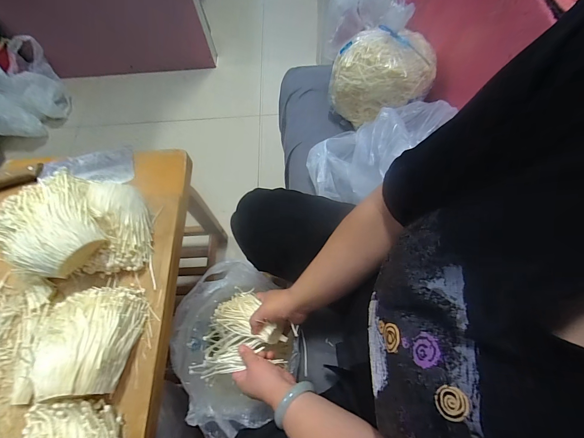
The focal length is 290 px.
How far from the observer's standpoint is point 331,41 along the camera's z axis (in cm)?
91.1

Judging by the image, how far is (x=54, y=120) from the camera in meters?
1.324

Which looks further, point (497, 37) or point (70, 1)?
point (70, 1)

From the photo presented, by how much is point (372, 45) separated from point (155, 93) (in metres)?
1.217

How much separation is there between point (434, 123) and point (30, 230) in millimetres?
704

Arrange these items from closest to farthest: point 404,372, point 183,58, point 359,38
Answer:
1. point 404,372
2. point 359,38
3. point 183,58

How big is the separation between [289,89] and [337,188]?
36.7 cm

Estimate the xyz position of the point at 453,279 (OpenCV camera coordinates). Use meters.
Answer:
(0.125, 0.047, 0.223)

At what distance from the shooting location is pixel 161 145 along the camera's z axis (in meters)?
1.275

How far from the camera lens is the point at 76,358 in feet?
1.183

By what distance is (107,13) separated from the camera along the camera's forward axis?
4.173 ft

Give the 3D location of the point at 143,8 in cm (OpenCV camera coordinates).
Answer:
(-64.9, -92.0, 125.4)

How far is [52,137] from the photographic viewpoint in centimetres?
133.7

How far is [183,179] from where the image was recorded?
59.6 centimetres

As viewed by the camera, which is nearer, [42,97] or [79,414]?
[79,414]

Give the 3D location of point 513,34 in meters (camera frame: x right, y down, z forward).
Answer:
(0.377, -0.315, 0.489)

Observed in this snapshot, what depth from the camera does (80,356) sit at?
0.363 meters

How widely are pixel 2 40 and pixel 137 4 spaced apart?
23.30 inches

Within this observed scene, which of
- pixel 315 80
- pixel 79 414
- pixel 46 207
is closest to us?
pixel 79 414

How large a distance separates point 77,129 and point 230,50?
887mm

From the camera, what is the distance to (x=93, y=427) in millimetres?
357

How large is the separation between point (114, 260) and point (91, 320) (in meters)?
0.097

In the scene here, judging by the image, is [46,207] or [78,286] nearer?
[46,207]
